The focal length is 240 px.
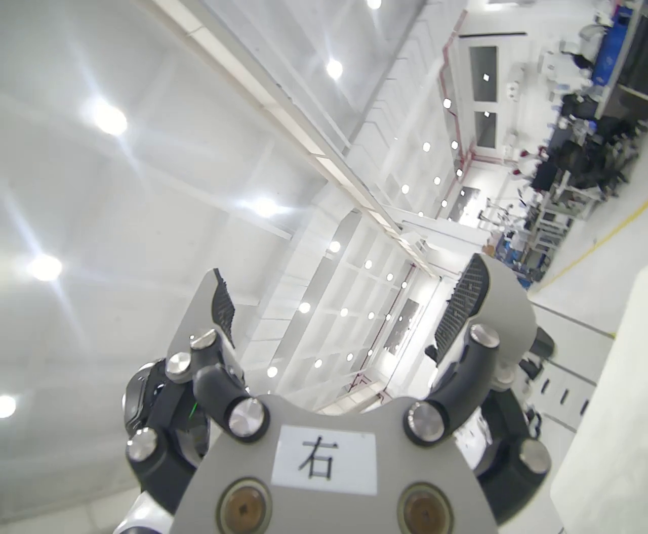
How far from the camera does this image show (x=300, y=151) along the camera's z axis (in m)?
3.301

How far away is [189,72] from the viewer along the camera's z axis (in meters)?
2.329

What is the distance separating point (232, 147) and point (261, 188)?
63.4 cm

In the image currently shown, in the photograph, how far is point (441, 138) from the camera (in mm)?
6092

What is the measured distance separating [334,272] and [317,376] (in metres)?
2.743

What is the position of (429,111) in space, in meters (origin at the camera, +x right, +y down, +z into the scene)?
(2.284, -3.273, 5.302)

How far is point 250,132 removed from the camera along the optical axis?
117.27 inches

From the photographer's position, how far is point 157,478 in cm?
6.3

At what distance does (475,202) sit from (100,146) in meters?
7.780

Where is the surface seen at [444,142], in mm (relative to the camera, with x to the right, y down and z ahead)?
(3068, -3007, 6236)

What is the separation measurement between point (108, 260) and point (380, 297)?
230.67 inches

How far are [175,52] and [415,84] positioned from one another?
3963 millimetres

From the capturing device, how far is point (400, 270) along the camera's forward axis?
6.996 metres

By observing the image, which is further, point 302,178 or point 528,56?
point 528,56

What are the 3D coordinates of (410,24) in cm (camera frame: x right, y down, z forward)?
(148.7, -415.4, 405.1)

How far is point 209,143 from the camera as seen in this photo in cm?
271.0

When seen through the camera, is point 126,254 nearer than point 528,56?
Yes

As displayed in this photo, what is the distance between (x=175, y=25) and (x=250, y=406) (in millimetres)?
3075

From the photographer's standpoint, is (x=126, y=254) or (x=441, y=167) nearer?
(x=126, y=254)

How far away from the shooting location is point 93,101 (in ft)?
6.136

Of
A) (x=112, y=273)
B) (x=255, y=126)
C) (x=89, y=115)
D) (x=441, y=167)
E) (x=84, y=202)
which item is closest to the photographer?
(x=89, y=115)

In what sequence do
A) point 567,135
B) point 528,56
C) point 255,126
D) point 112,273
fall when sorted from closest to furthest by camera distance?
point 112,273
point 255,126
point 567,135
point 528,56

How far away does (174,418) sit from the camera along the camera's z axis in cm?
7.6
